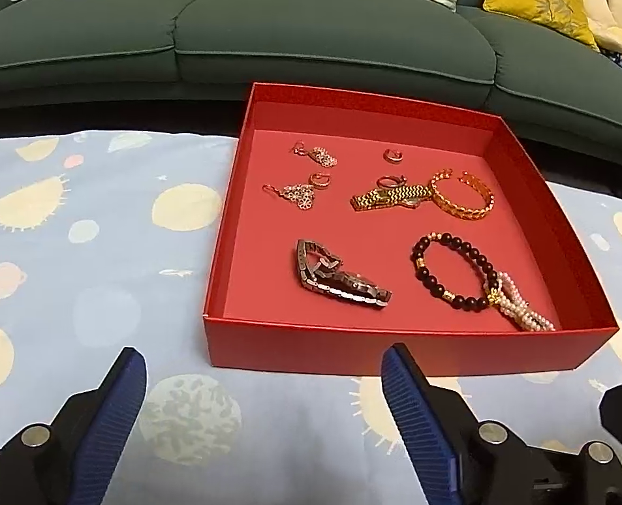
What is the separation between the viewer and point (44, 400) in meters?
0.173

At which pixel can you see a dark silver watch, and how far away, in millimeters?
(339, 276), 241 millimeters

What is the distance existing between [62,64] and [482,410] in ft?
3.134

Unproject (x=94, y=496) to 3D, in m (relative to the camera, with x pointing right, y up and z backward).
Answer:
(-0.042, -0.050, -0.062)

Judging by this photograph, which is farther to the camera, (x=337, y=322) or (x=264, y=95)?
(x=264, y=95)

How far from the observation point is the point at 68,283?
225 millimetres

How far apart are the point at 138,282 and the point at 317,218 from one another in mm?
132

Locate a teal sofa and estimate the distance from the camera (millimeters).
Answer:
(328, 29), 731 millimeters

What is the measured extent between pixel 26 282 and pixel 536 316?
13.23 inches

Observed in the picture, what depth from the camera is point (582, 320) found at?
0.225m

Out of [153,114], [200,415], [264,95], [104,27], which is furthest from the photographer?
[153,114]

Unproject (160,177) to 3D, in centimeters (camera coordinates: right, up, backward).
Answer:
(-11.8, 6.0, -30.2)

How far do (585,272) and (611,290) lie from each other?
9.5 centimetres

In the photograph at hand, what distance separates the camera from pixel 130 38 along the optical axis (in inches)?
27.57

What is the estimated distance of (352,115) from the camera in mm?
349

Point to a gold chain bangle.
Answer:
(461, 194)

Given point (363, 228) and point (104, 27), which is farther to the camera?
point (104, 27)

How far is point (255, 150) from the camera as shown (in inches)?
13.23

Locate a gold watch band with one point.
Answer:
(389, 194)

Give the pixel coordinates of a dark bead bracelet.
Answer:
(456, 262)

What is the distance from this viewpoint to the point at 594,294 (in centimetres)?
21.6

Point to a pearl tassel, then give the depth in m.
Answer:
(525, 308), 0.240 m

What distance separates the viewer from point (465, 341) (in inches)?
7.23
